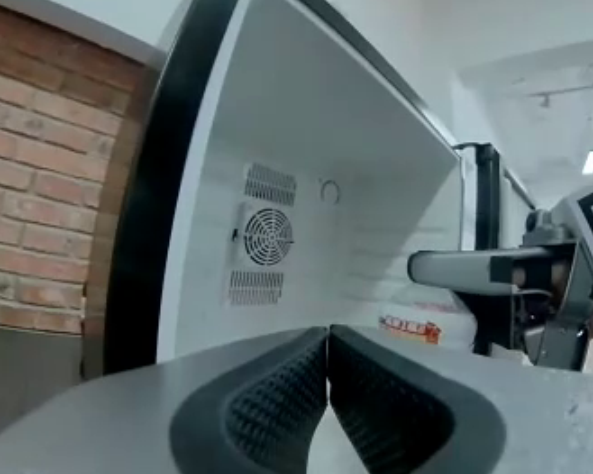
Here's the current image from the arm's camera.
Q: What depth does the camera see the spot at pixel (543,148) at? A rough figure will do.
A: 301 cm
Q: What's the distance from my viewpoint to the spot at pixel (563,206)? A rough figure will do.
A: 15 cm
Q: Which one is more distant from the lens: the spot at pixel (557,4) or the spot at pixel (283,143)?
A: the spot at pixel (557,4)
